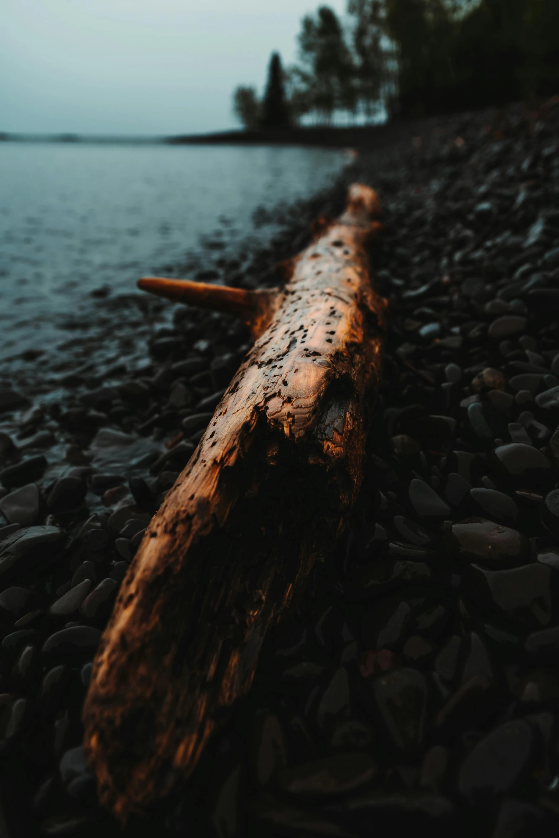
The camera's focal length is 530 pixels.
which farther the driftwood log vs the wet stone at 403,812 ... The driftwood log.
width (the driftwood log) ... 0.20 m.
